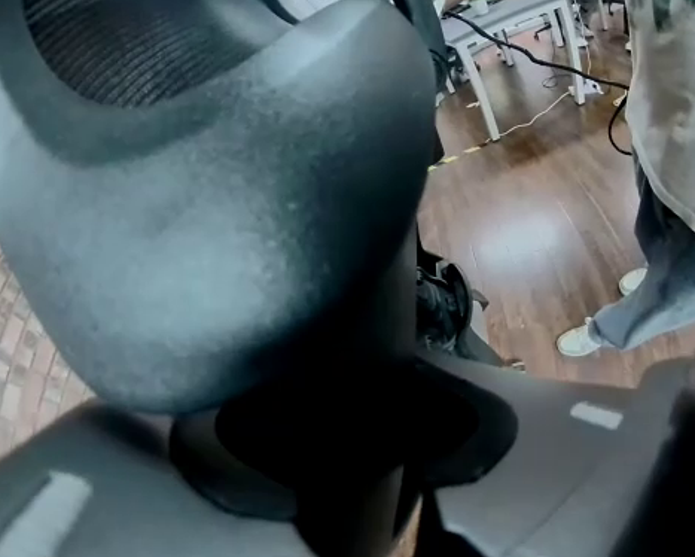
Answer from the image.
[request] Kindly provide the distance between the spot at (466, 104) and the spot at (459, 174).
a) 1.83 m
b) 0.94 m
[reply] b
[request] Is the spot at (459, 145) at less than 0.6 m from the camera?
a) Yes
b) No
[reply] b
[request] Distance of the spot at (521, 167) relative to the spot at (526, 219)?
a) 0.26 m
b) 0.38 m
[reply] b
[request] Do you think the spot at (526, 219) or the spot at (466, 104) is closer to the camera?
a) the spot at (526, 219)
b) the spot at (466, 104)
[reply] a
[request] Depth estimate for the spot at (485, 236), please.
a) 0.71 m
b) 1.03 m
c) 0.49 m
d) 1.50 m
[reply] b
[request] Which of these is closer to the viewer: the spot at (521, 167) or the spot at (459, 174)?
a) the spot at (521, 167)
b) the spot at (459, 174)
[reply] a
